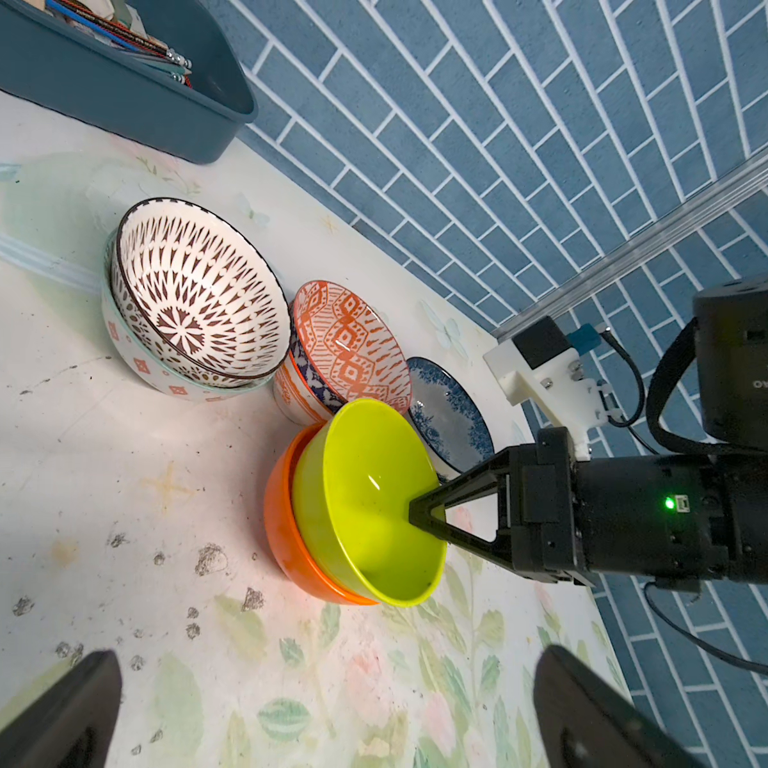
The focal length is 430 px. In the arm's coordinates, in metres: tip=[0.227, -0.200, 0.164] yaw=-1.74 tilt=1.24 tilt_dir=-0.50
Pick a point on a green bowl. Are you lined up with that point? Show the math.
Green bowl: pixel (366, 468)
Spot straight below the gripper: (81, 704)
Gap right in the image ≈ 0.120 m
Gap up in the image ≈ 0.126 m
Image right, in the arm's axes = (cos(yaw), sin(yaw)) = (cos(-1.74), sin(-1.74)) = (-0.168, -0.986)
Image up, in the arm's axes = (-sin(yaw), cos(yaw)) = (0.986, -0.168)
Move = gap right * image right + gap up * image up = 0.120 * (-0.168, -0.986) + 0.126 * (0.986, -0.168) = (0.104, -0.139) m
Target = tip + move = (0.227, -0.200) + (0.104, -0.139) = (0.331, -0.339) m
Distance to move = sqrt(0.104^2 + (-0.139)^2) = 0.174 m
Lined up (within 0.02 m)? 0.174 >= 0.02, so no
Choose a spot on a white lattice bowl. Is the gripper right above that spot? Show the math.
White lattice bowl: pixel (200, 297)
Spot straight below the gripper: (81, 704)
Gap right in the image ≈ -0.003 m
Gap up in the image ≈ 0.223 m
Image right, in the arm's axes = (cos(yaw), sin(yaw)) = (cos(-1.74), sin(-1.74)) = (-0.168, -0.986)
Image up, in the arm's axes = (-sin(yaw), cos(yaw)) = (0.986, -0.168)
Move = gap right * image right + gap up * image up = -0.003 * (-0.168, -0.986) + 0.223 * (0.986, -0.168) = (0.220, -0.035) m
Target = tip + move = (0.227, -0.200) + (0.220, -0.035) = (0.447, -0.235) m
Distance to move = sqrt(0.220^2 + (-0.035)^2) = 0.223 m
Lined up (within 0.02 m)? 0.223 >= 0.02, so no
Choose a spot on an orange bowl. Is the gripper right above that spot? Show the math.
Orange bowl: pixel (294, 558)
Spot straight below the gripper: (81, 704)
Gap right in the image ≈ 0.078 m
Gap up in the image ≈ 0.066 m
Image right, in the arm's axes = (cos(yaw), sin(yaw)) = (cos(-1.74), sin(-1.74)) = (-0.168, -0.986)
Image up, in the arm's axes = (-sin(yaw), cos(yaw)) = (0.986, -0.168)
Move = gap right * image right + gap up * image up = 0.078 * (-0.168, -0.986) + 0.066 * (0.986, -0.168) = (0.052, -0.088) m
Target = tip + move = (0.227, -0.200) + (0.052, -0.088) = (0.279, -0.288) m
Distance to move = sqrt(0.052^2 + (-0.088)^2) = 0.102 m
Lined up (within 0.02 m)? 0.102 >= 0.02, so no
